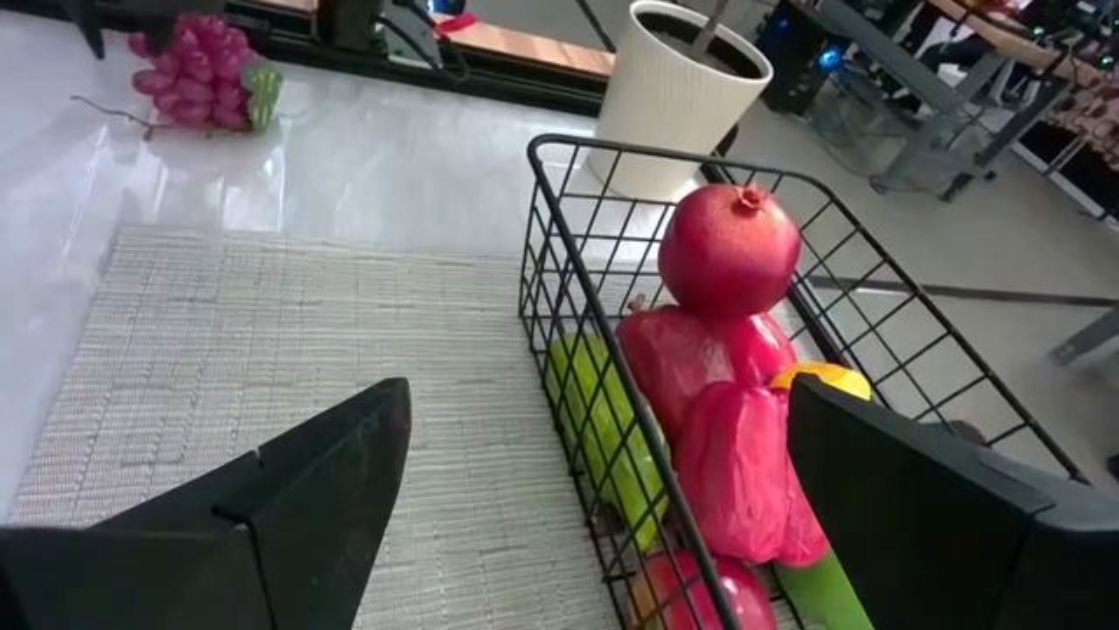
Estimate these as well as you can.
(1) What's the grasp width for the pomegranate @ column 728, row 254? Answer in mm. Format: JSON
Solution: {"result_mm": 72}
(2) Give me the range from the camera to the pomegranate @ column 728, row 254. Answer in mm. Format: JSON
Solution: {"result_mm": 305}
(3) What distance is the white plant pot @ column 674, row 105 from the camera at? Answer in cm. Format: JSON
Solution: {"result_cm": 44.3}
